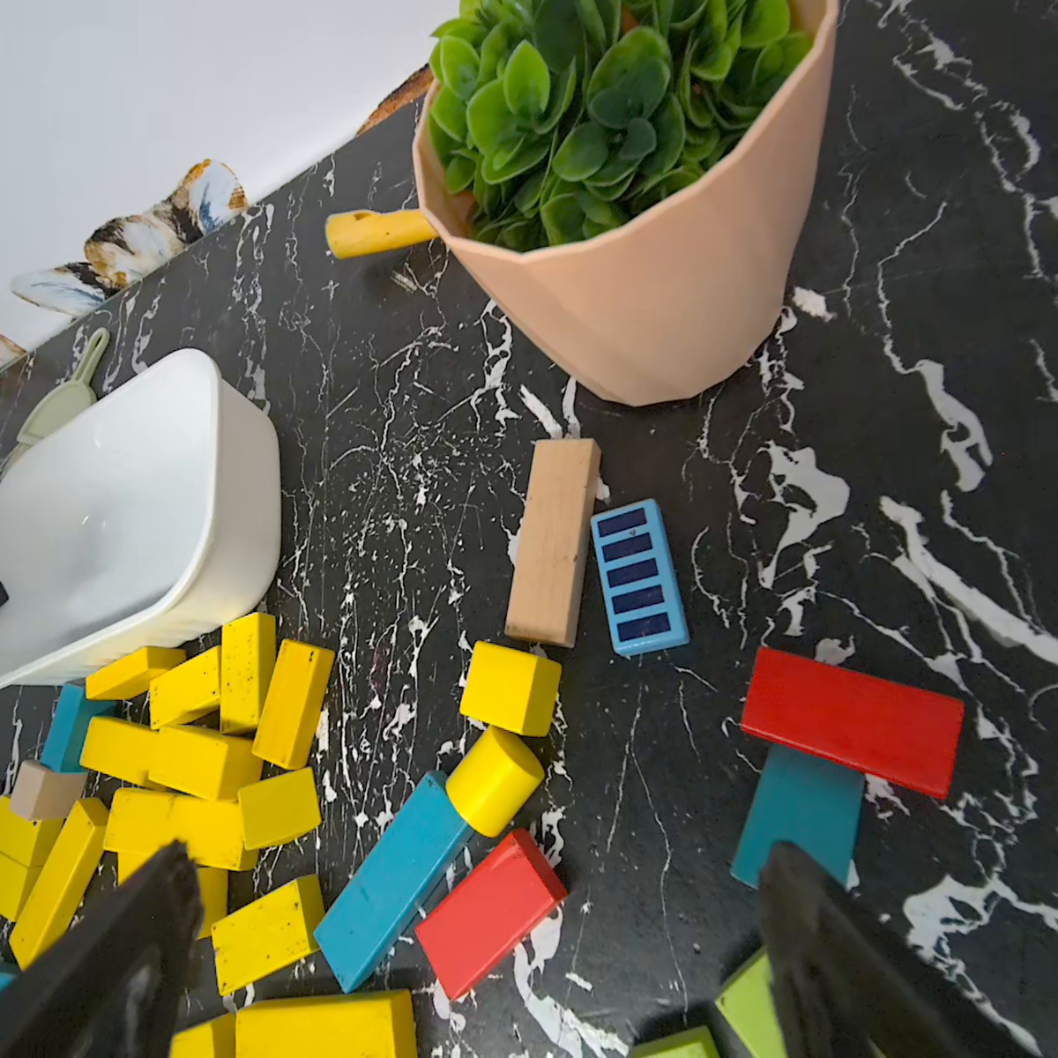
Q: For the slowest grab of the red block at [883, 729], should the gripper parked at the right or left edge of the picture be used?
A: left
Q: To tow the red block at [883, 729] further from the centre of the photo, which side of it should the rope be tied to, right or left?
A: right
